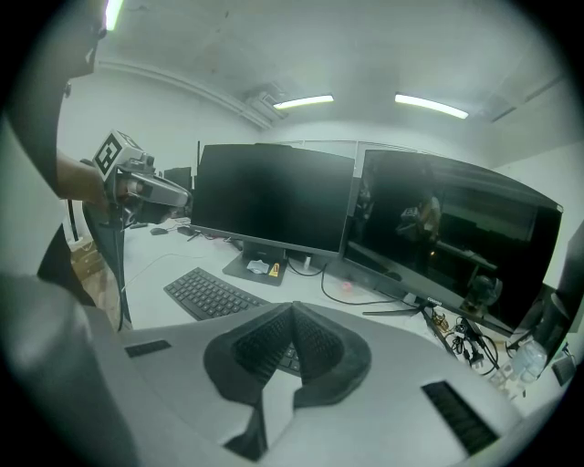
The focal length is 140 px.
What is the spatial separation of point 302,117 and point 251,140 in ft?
4.63

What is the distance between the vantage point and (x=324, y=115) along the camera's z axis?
254.2cm

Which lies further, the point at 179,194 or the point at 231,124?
the point at 231,124

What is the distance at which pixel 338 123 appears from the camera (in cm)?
244.6

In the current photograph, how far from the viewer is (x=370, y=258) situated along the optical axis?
38.3 cm

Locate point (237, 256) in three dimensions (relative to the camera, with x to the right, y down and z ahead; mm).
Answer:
(-234, 95, 559)

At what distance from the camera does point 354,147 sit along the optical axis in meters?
2.40

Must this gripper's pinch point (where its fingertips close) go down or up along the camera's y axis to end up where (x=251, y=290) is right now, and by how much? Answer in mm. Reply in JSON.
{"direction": "down", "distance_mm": 117}

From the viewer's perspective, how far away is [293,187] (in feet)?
1.36

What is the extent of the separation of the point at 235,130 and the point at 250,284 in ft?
11.89

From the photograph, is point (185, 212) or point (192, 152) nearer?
point (185, 212)

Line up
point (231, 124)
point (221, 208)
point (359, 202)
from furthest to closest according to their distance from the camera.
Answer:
point (231, 124) > point (221, 208) > point (359, 202)

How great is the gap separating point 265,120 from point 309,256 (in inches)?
154.52

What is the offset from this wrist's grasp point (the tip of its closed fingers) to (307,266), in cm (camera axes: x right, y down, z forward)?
(7.0, 8.2, 45.7)

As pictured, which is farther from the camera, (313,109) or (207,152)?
(313,109)

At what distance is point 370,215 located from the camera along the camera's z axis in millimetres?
369

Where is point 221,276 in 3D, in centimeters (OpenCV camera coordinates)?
(-23.9, 14.2, 42.1)

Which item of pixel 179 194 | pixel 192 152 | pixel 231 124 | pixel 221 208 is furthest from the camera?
pixel 231 124

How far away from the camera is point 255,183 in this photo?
420 mm

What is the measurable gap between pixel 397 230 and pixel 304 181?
303 mm

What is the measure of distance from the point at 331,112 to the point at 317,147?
93.2 cm

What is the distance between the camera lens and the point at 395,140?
2001 millimetres

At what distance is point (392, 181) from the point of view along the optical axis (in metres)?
0.31

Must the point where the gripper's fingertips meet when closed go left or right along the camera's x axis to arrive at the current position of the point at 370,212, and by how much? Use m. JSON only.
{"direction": "right", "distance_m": 0.232}

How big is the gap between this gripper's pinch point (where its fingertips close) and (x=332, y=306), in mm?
338

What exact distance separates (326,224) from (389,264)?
220mm

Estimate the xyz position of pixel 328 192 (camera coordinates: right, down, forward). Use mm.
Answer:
(109, -129, 410)
